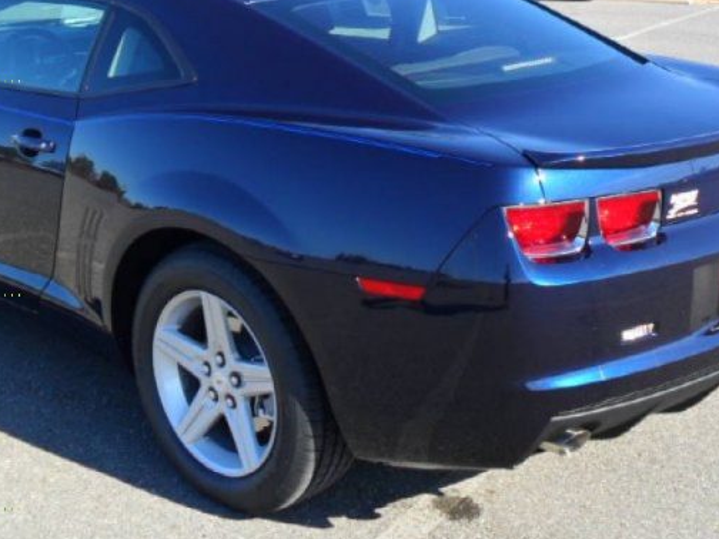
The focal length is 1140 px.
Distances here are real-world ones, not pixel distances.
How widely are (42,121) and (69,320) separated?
2.18 ft

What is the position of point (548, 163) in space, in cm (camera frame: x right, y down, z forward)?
(44, -25, 272)

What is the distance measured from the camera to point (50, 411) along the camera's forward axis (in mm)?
3925

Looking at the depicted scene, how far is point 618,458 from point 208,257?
141 cm

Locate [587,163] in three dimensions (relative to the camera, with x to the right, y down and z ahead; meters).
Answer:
(0.54, -0.25, 2.75)

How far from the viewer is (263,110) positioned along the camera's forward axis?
3.17 metres

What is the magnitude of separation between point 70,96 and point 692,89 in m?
1.96

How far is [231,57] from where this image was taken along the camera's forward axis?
3.34m

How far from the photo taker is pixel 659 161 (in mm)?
2854

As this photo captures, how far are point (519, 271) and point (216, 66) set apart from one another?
1205 mm

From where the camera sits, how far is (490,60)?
3515 mm

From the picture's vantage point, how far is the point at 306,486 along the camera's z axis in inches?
124

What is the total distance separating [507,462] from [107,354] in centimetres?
143

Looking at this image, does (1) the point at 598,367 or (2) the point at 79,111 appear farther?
(2) the point at 79,111

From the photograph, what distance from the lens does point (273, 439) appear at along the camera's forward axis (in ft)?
10.3

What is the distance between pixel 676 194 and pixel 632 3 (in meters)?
16.1

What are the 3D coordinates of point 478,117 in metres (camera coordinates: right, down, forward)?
(0.31, -0.40, 3.01)

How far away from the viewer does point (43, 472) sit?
3517 mm

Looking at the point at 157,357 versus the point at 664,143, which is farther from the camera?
the point at 157,357

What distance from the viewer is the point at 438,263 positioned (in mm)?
2731
